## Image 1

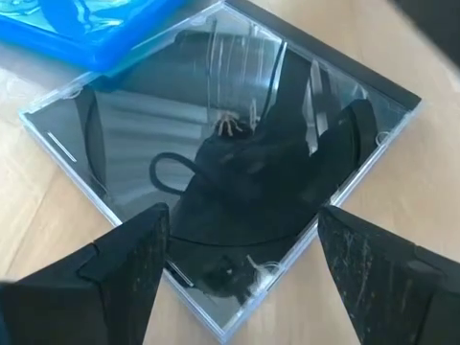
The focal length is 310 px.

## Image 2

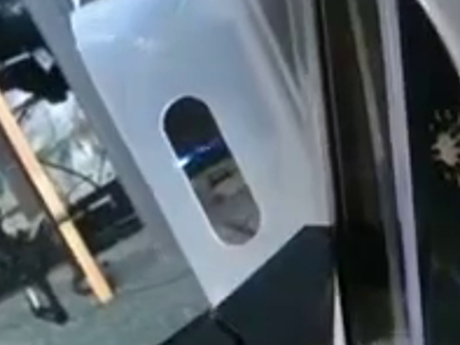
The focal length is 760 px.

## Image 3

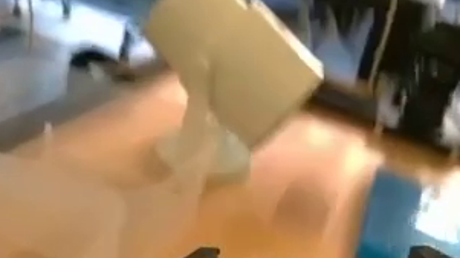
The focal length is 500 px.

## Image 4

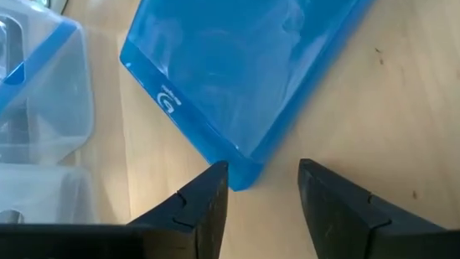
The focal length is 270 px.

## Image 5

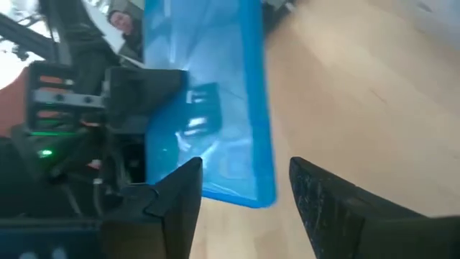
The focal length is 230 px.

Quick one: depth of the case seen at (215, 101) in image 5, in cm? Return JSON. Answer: {"value_cm": 14.0}
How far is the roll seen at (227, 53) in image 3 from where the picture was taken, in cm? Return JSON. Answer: {"value_cm": 44.7}
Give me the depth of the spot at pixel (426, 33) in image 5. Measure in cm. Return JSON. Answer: {"value_cm": 23.3}
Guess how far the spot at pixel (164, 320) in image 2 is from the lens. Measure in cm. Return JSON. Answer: {"value_cm": 346.9}
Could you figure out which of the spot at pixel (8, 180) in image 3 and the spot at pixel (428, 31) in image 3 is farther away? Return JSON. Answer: {"value": "spot at pixel (428, 31) in image 3"}
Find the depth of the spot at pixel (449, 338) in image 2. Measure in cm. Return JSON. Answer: {"value_cm": 9.3}
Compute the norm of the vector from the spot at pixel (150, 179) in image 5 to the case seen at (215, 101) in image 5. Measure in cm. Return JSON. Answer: {"value_cm": 10.7}
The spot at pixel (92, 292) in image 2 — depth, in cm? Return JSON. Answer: {"value_cm": 311.6}
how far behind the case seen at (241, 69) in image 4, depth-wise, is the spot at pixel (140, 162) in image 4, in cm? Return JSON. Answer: {"value_cm": 6.0}
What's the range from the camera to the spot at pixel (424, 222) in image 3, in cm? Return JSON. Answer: {"value_cm": 47.7}
